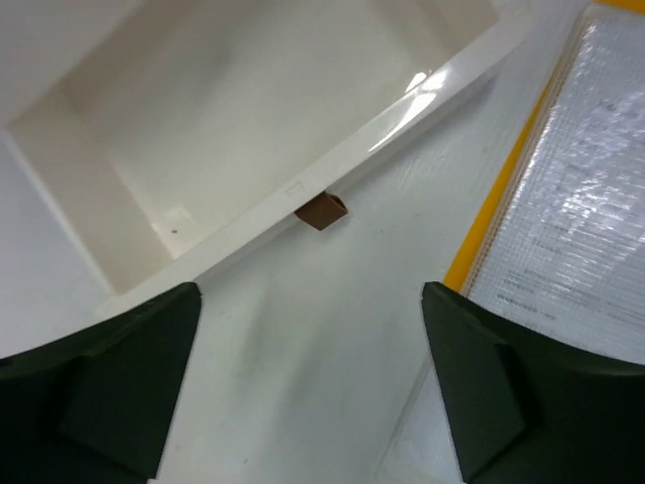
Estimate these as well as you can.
- please estimate depth for point <23, 407>
Answer in centimetres. Round it.
- 6 cm.
- Which lies at the greater depth: point <10, 200> or point <166, 376>?
- Point <10, 200>.
- Estimate the camera's range to point <296, 221>. Answer in centimetres. Round it.
- 26 cm.
